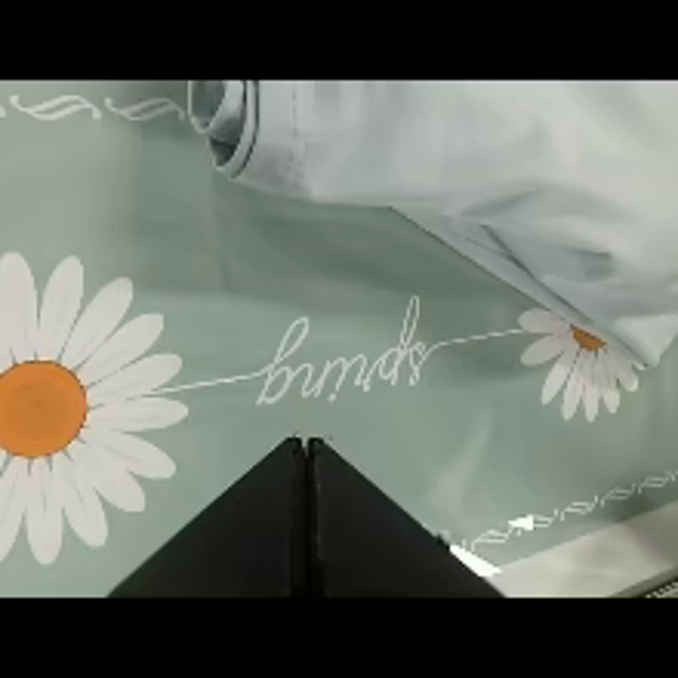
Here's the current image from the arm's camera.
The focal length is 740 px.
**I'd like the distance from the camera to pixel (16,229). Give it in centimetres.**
27.6cm

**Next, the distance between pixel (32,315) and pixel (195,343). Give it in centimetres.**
6.7cm

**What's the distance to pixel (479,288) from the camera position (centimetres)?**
39.7cm

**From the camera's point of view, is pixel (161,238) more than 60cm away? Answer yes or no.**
No

